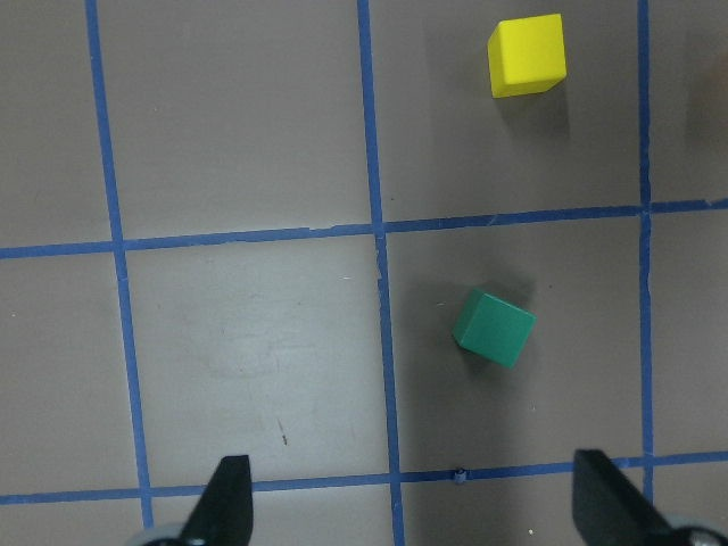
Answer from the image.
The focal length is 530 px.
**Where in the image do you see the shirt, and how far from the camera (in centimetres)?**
No shirt visible

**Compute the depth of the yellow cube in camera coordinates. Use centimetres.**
41.3 centimeters

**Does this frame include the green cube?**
Yes

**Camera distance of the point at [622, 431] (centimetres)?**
50.4 centimeters

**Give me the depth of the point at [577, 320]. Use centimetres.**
48.7 centimeters

